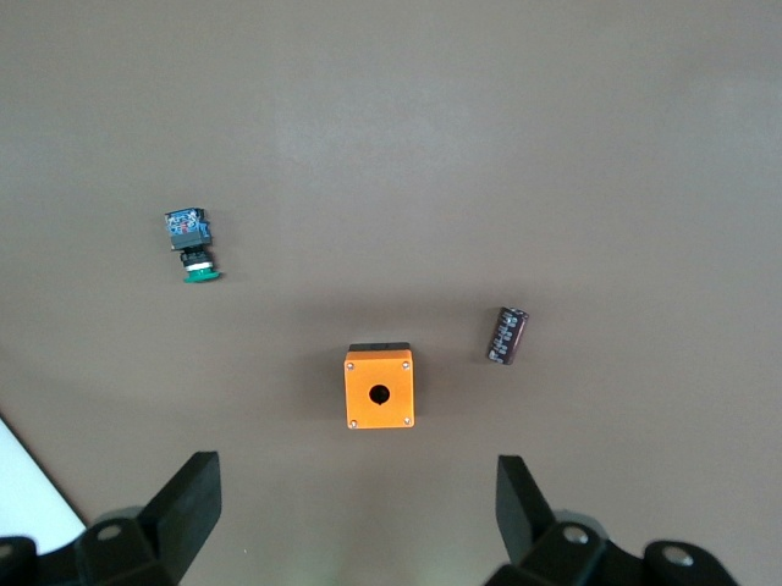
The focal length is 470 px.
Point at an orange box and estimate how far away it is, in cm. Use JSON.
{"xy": [379, 369], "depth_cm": 50.1}
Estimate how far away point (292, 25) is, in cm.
49.1
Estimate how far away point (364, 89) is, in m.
0.50
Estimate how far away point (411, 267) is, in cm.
54.2
